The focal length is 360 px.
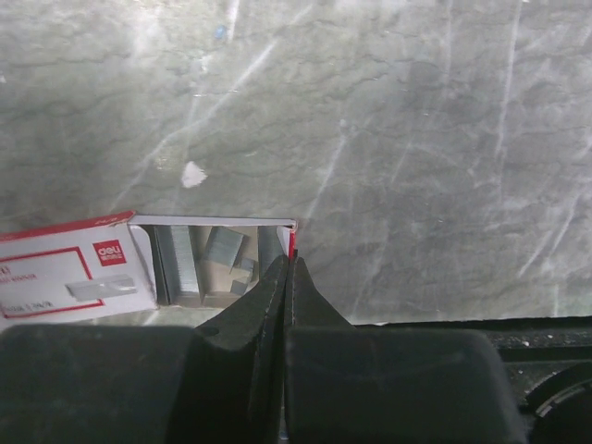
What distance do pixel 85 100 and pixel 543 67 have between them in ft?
0.527

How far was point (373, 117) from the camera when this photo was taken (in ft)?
0.430

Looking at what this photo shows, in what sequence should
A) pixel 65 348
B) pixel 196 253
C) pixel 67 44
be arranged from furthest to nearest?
pixel 196 253 → pixel 67 44 → pixel 65 348

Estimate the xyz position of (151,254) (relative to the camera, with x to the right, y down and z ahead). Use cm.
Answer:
(-5.9, 1.3, 14.0)

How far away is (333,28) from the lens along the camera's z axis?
0.391 feet

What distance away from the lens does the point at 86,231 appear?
0.133 m

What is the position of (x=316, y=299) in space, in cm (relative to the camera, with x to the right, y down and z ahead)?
(0.4, 2.1, 9.8)

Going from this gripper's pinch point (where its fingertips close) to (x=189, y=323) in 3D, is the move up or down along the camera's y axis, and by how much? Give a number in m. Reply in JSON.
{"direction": "down", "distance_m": 0.028}

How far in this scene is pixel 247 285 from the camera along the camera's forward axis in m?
0.154

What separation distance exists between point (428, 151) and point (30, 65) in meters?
0.142

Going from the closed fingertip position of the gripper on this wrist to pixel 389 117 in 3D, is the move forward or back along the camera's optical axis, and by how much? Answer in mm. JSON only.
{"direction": "back", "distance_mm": 18}

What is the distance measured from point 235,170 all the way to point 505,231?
0.114 meters

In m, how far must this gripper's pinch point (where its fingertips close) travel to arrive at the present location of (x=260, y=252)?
0.013

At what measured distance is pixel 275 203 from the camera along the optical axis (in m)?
0.142

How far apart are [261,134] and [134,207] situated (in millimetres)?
57

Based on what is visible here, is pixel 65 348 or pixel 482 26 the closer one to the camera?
pixel 65 348

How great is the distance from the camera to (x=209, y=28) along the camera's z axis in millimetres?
117

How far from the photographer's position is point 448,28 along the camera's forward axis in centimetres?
12.1

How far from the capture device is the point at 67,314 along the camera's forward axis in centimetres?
14.8

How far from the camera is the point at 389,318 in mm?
167

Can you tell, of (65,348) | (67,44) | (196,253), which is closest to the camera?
(65,348)

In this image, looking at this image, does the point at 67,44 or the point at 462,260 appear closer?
the point at 67,44

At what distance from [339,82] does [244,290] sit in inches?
3.60

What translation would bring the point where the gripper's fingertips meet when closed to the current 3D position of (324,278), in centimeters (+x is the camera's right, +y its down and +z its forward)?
(1.4, 0.7, 0.8)

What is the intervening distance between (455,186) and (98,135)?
0.135 m

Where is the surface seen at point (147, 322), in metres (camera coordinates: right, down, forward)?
(-0.070, 0.046, 0.162)
